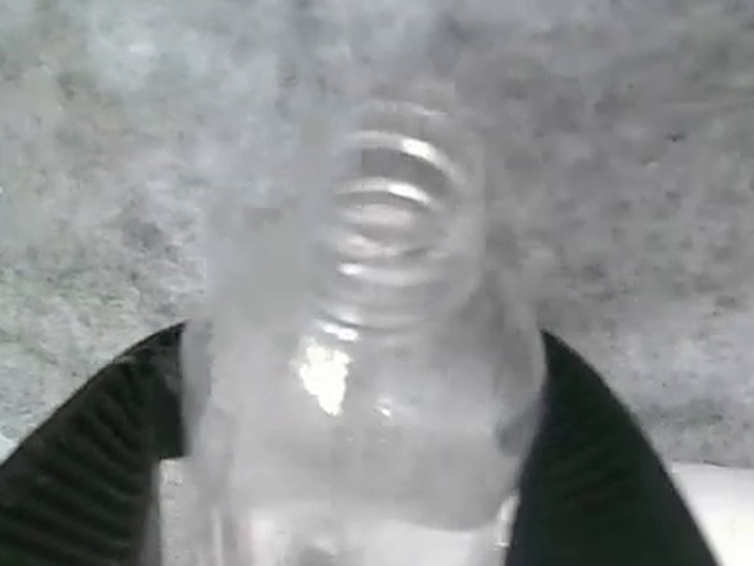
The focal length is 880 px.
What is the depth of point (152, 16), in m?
0.098
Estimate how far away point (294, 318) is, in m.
0.112
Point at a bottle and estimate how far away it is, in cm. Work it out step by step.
Pixel: (362, 353)
Endpoints: (186, 393), (541, 380)
Size in pixels = sqrt((541 - 186)^2 + (393 - 380)^2) = 355 px
Physical size ≈ 4.8 cm
Depth = focal length * physical size / size in pixels = 880 * 4.8 / 355 = 11.9 cm
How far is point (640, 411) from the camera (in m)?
0.148
